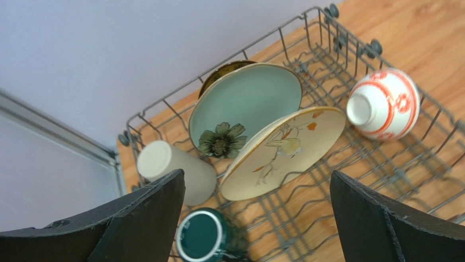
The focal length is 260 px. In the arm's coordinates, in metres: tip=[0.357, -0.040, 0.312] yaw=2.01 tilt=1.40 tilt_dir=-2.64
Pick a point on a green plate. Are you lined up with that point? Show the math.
Green plate: at (251, 99)
Spot straight below the gripper: (316, 250)
Offset right in the picture ≈ -0.067 m
Offset up in the picture ≈ 0.210 m
Picture right, in the arm's axes = (cos(yaw), sin(yaw)) = (cos(2.01), sin(2.01)) = (-0.425, 0.905)
Picture up, in the arm's axes = (-sin(yaw), cos(yaw)) = (-0.905, -0.425)
Move = offset right × picture right + offset up × picture up = -0.067 × (-0.425, 0.905) + 0.210 × (-0.905, -0.425) = (-0.162, -0.150) m
Goal = tip + move = (0.357, -0.040) + (-0.162, -0.150) = (0.195, -0.190) m
Length of the move = √((-0.162)² + (-0.150)²) = 0.221 m
Lined up (within 0.02 m)? 0.221 ≥ 0.02, so no
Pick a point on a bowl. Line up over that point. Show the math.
Bowl: at (389, 103)
Spot straight below the gripper: (316, 250)
Offset right in the picture ≈ 0.129 m
Offset up in the picture ≈ 0.176 m
Picture right, in the arm's axes = (cos(yaw), sin(yaw)) = (cos(2.01), sin(2.01)) = (-0.425, 0.905)
Picture up, in the arm's axes = (-sin(yaw), cos(yaw)) = (-0.905, -0.425)
Move = offset right × picture right + offset up × picture up = 0.129 × (-0.425, 0.905) + 0.176 × (-0.905, -0.425) = (-0.214, 0.042) m
Goal = tip + move = (0.357, -0.040) + (-0.214, 0.042) = (0.143, 0.002) m
Length of the move = √((-0.214)² + 0.042²) = 0.218 m
Already lined up (within 0.02 m)? 0.218 ≥ 0.02, so no
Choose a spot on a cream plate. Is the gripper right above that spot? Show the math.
Cream plate: at (293, 144)
Spot straight below the gripper: (316, 250)
Offset right in the picture ≈ -0.012 m
Offset up in the picture ≈ 0.135 m
Picture right, in the arm's axes = (cos(yaw), sin(yaw)) = (cos(2.01), sin(2.01)) = (-0.425, 0.905)
Picture up, in the arm's axes = (-sin(yaw), cos(yaw)) = (-0.905, -0.425)
Move = offset right × picture right + offset up × picture up = -0.012 × (-0.425, 0.905) + 0.135 × (-0.905, -0.425) = (-0.117, -0.068) m
Goal = tip + move = (0.357, -0.040) + (-0.117, -0.068) = (0.240, -0.108) m
Length of the move = √((-0.117)² + (-0.068)²) = 0.135 m
Lined up (within 0.02 m)? 0.135 ≥ 0.02, so no
